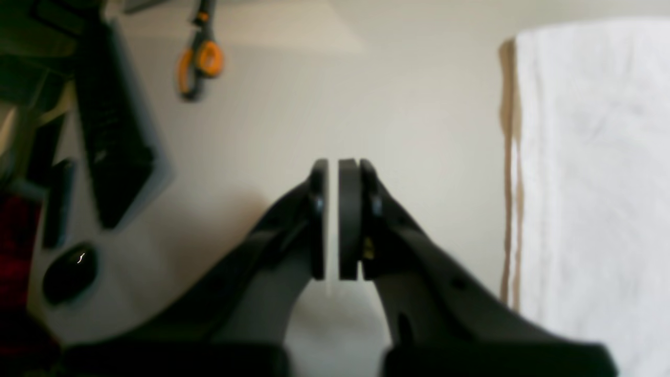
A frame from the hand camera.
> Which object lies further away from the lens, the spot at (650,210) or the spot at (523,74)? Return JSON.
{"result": "spot at (523,74)"}
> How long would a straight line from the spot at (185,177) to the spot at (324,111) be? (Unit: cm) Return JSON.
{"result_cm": 22.7}
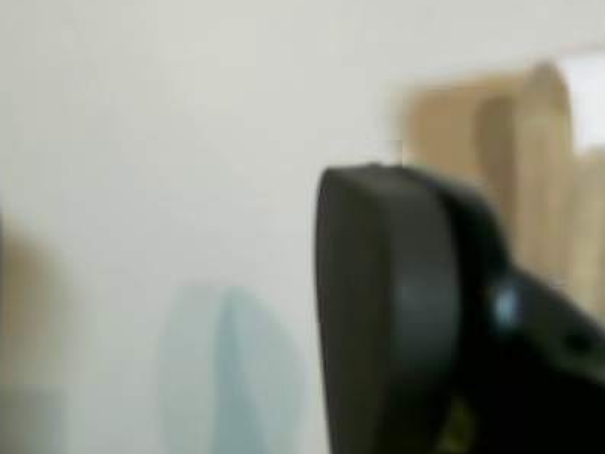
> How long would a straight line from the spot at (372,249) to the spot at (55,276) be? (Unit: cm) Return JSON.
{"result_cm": 14.8}
